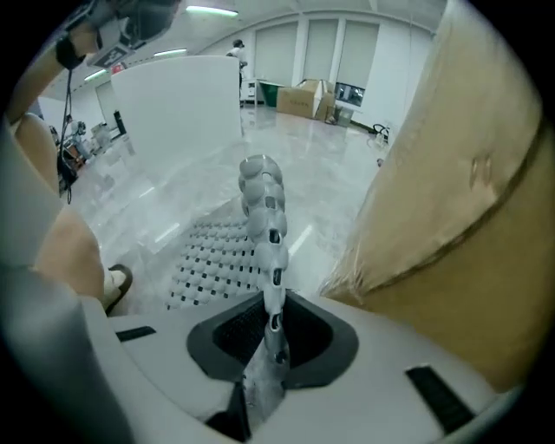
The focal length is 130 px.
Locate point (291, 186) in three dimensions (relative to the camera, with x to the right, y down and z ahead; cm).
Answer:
(5.9, -16.8, 55.1)

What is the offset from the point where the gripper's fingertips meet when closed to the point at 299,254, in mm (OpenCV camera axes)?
(68, 31, 257)

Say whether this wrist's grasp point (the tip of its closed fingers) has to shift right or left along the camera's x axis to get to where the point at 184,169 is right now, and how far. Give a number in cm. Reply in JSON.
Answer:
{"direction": "left", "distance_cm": 50.0}

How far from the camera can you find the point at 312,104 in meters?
1.652

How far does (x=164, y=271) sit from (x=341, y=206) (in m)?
0.642

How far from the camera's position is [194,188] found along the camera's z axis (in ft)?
1.633

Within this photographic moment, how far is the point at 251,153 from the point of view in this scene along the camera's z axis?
730 mm

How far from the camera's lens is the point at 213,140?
0.702 m

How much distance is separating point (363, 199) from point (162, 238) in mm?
824

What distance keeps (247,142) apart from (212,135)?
0.849ft

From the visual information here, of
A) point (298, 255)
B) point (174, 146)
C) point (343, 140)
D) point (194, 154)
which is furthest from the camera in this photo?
point (343, 140)

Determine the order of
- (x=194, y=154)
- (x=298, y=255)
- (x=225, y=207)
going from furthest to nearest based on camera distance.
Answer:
(x=194, y=154) > (x=225, y=207) > (x=298, y=255)

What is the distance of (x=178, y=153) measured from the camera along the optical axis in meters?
0.553

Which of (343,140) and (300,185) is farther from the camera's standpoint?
(343,140)

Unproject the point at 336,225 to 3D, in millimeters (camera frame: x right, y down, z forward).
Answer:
(206, 4, 436)

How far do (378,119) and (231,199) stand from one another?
3672mm

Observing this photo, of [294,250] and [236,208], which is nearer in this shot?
[294,250]

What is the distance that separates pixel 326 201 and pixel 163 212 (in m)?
0.646

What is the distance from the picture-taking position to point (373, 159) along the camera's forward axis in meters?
0.951

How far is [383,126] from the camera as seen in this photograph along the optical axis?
203.8 cm

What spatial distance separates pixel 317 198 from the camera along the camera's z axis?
1.697ft

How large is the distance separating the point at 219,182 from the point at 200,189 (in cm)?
8.7

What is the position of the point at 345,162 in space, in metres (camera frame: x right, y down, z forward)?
(0.457, -0.422, 0.784)

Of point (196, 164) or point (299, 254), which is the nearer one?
point (299, 254)

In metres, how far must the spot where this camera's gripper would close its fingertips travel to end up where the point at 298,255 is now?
0.265

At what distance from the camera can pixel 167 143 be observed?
477 mm

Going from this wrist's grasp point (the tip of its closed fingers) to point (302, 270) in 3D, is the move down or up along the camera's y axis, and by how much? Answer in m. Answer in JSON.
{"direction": "down", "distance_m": 0.070}
